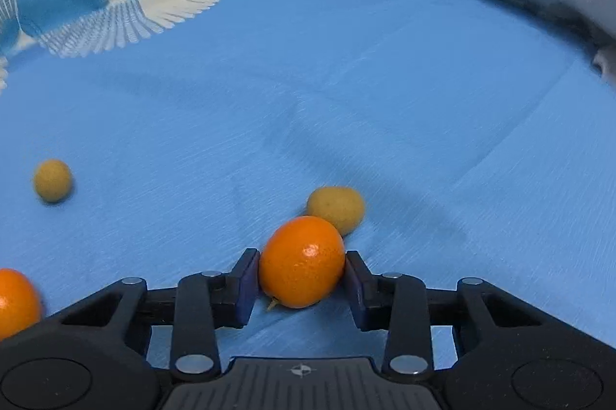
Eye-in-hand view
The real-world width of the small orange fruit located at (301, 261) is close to 29 mm.
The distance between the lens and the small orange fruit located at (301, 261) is 123 mm.
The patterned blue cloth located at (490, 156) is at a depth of 211 mm.
